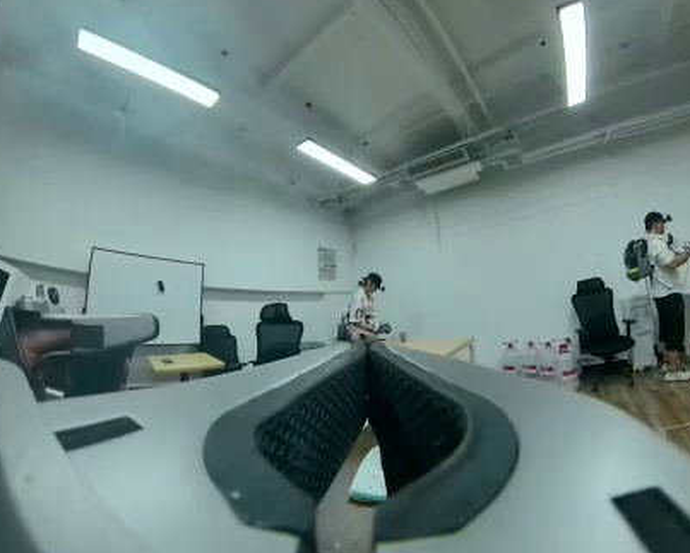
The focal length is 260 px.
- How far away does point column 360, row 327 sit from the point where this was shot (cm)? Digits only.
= 310.8
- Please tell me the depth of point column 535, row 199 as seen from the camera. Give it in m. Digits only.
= 2.902
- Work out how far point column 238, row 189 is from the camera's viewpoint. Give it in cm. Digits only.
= 344.1
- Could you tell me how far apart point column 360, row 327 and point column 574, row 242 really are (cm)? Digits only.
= 293.0
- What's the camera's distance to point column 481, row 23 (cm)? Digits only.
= 155.3
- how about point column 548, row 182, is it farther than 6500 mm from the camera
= No.
